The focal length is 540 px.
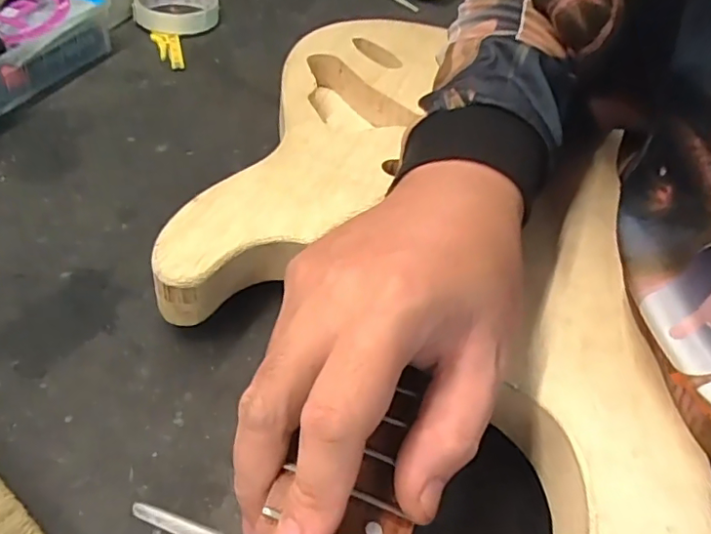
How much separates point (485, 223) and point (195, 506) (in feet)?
0.593

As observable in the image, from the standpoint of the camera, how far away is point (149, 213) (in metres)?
0.368

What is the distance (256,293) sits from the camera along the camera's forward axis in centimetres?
32.3

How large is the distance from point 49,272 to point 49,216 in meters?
0.053

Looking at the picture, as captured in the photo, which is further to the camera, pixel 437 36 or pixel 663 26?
pixel 437 36

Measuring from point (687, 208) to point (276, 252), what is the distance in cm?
19.1

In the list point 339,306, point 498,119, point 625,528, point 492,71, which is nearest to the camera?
point 339,306

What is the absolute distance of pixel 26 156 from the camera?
37.9cm

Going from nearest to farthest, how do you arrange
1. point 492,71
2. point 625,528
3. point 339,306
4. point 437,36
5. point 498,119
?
point 339,306 < point 625,528 < point 498,119 < point 492,71 < point 437,36

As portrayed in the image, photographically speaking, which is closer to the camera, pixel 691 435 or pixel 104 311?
pixel 691 435

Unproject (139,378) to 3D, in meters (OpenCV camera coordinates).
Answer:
(-0.118, 0.061, 0.279)

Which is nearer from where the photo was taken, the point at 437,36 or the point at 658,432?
the point at 658,432

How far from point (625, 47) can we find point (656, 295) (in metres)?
0.118

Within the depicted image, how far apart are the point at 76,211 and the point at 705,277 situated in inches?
13.99

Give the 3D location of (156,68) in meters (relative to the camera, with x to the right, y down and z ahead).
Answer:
(-0.186, -0.183, 0.488)

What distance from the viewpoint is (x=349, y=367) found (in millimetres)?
178

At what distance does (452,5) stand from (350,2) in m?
0.116

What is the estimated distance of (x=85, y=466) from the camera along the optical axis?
0.243 metres

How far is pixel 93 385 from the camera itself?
0.887ft

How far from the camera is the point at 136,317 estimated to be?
305 mm

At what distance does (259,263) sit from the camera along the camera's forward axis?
0.304 meters

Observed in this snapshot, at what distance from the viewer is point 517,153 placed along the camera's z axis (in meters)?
0.274

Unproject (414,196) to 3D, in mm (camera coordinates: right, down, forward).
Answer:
(25, -31, 253)
